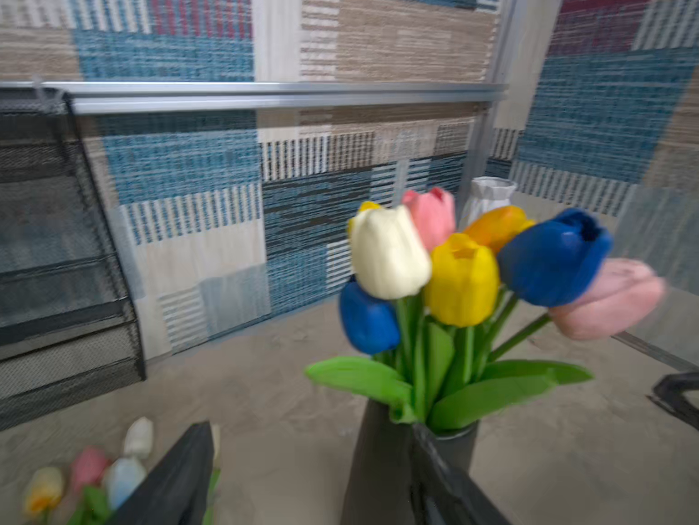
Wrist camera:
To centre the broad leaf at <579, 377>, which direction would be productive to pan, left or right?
right
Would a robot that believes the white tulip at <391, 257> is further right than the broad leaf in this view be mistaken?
yes
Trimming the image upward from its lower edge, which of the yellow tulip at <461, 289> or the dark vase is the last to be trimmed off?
the yellow tulip
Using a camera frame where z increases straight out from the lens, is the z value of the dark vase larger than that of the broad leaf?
yes
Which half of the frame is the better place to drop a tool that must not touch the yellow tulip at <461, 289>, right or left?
left
